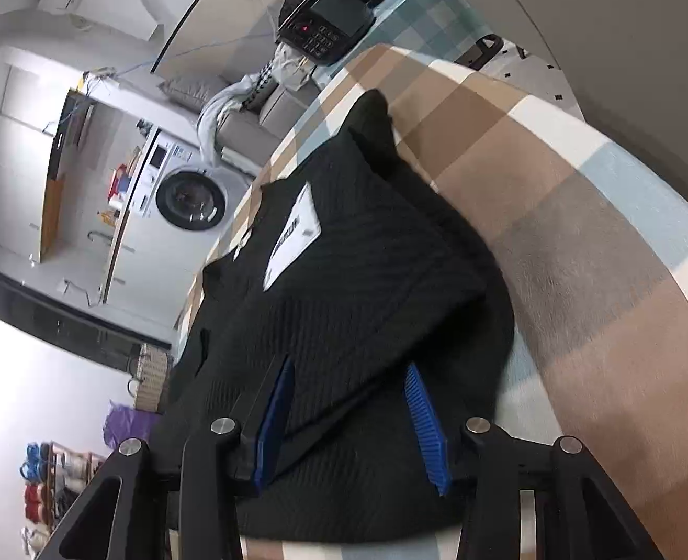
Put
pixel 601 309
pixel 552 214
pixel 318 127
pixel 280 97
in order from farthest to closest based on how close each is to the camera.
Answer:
pixel 280 97 → pixel 318 127 → pixel 552 214 → pixel 601 309

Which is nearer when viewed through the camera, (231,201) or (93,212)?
(231,201)

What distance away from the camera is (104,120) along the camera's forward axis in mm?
2092

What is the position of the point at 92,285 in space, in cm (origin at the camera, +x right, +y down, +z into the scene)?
(-288.3, 4.7, 284.8)

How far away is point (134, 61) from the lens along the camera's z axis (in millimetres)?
1738

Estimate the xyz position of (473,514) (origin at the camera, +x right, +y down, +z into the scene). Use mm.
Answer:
(26, 47, 47)

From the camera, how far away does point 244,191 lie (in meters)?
2.167

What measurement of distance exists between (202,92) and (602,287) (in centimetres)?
236.5

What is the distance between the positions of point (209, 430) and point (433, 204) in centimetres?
16.2

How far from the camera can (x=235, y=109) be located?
1599 millimetres

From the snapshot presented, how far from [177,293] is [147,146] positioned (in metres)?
1.513

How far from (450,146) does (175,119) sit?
2149 mm

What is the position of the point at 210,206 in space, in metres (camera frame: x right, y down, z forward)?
(-0.956, -0.526, 2.110)

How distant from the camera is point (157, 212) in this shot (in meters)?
2.065

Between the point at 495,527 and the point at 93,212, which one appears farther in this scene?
the point at 93,212

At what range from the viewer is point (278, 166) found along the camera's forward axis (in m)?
0.500

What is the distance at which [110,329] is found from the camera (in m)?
2.821

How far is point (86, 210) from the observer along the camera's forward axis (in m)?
2.603

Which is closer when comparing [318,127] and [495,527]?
[495,527]

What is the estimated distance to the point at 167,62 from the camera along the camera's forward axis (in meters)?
1.912

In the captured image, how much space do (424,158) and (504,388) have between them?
0.538 feet

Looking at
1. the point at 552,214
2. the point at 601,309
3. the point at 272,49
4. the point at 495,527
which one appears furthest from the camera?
the point at 272,49

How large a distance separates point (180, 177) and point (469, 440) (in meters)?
2.245
